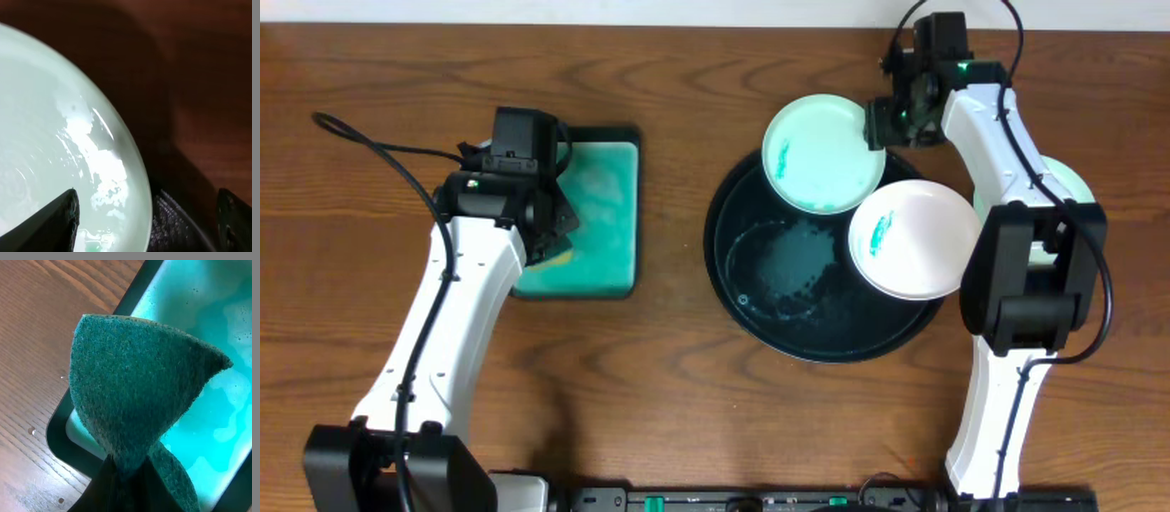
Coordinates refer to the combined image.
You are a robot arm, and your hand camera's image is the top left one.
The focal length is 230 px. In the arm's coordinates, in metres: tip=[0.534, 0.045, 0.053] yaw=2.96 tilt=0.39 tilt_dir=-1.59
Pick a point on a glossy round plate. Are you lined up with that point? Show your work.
Glossy round plate: pixel (7, 126)
Where the gripper would land: (149, 174)
Gap right in the picture ≈ -0.095 m
Gap up in the picture ≈ 0.030 m
Picture right, in the arm's axes = (cos(yaw), sin(yaw)) = (cos(2.96), sin(2.96)) = (-0.984, 0.181)
Picture up, in the arm's axes = (-sin(yaw), cos(yaw)) = (-0.181, -0.984)
Move = gap right × picture right + gap up × picture up = -0.095 × (-0.984, 0.181) + 0.030 × (-0.181, -0.984) = (0.088, -0.047) m
Target = tip + move = (0.534, 0.045) + (0.088, -0.047) = (0.622, -0.002) m
Distance to move = √(0.088² + (-0.047)²) = 0.100 m
Lined up (within 0.02 m)? 0.100 ≥ 0.02, so no
